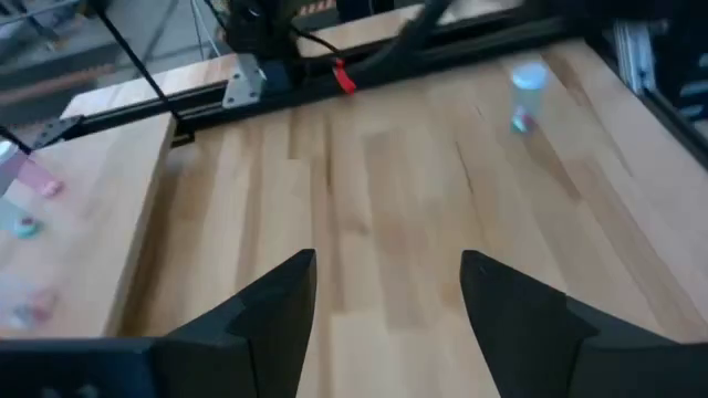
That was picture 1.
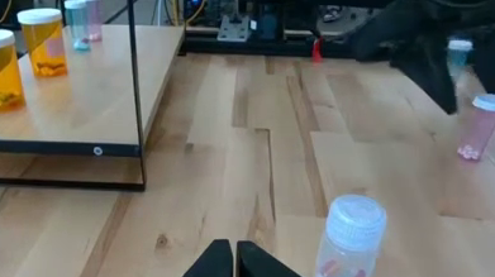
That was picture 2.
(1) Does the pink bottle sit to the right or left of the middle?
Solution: Right.
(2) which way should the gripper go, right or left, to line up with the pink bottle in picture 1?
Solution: Left.
